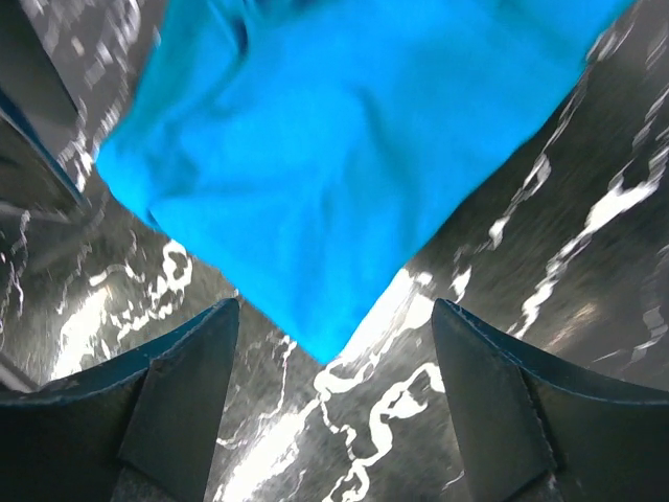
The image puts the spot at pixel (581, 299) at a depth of 0.21 meters.
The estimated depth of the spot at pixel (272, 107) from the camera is 0.21 meters.
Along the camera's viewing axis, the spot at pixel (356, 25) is 0.19 meters out.
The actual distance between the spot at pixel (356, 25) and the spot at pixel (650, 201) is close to 0.16 meters.
